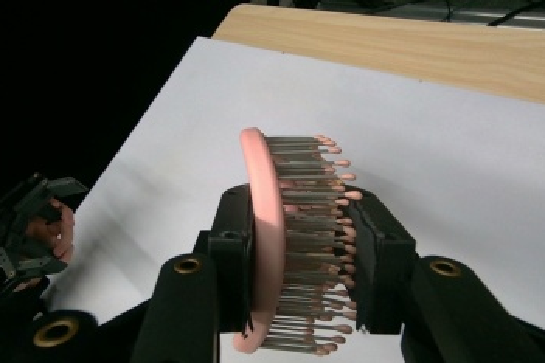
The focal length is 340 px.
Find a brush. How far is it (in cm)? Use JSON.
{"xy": [302, 306], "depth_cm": 9.2}
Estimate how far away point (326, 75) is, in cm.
42.6
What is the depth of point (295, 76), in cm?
45.1
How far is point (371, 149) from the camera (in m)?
0.358
